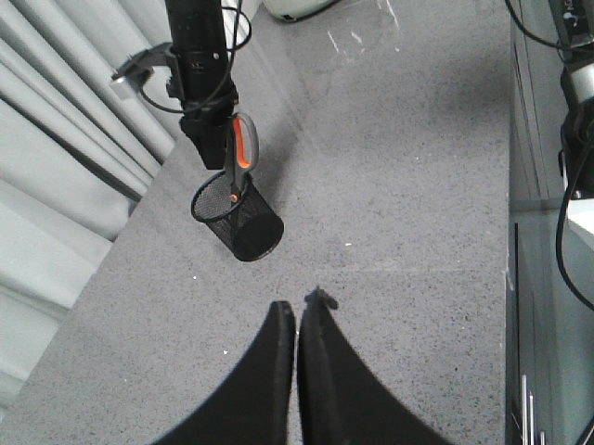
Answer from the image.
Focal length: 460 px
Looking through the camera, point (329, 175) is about 65.8 cm away.
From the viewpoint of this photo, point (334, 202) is 61.6 cm away.
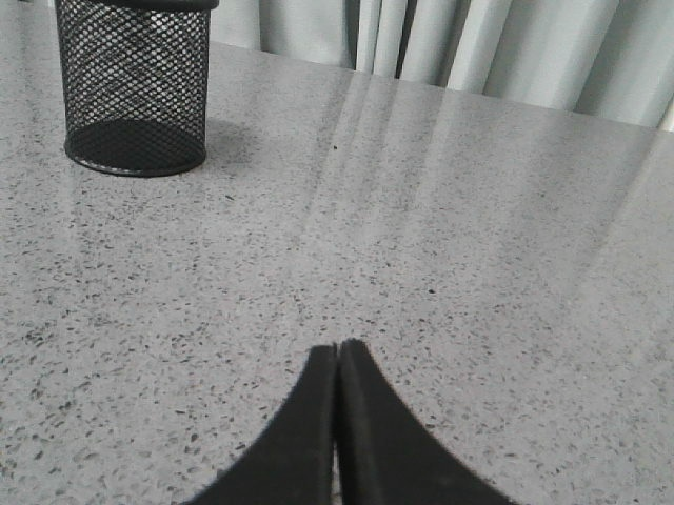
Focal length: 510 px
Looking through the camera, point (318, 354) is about 10.6 cm away.
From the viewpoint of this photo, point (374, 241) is 28.5 cm away.
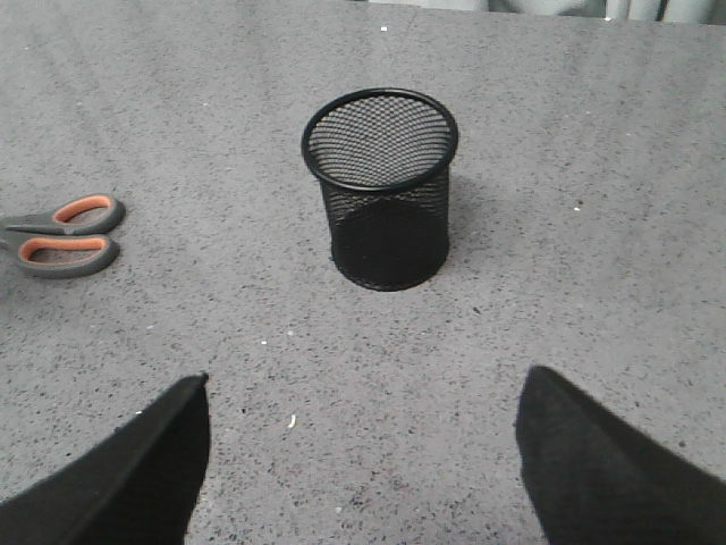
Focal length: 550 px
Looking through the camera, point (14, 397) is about 33.6 cm away.
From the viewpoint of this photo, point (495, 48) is 52.7 cm away.
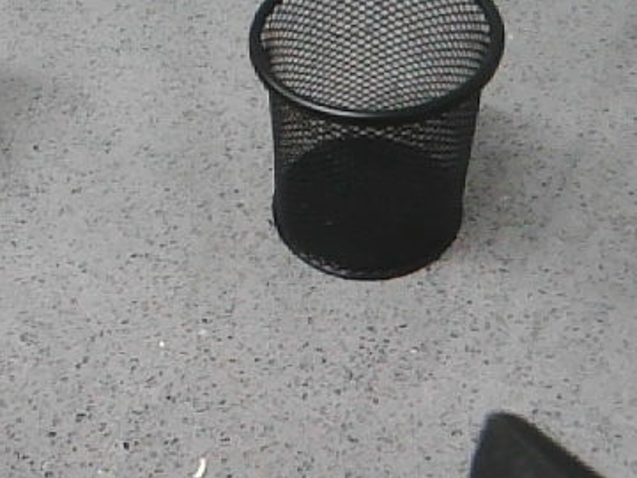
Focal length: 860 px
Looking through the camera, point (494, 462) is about 10.7 cm away.
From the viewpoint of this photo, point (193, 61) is 45.1 cm away.
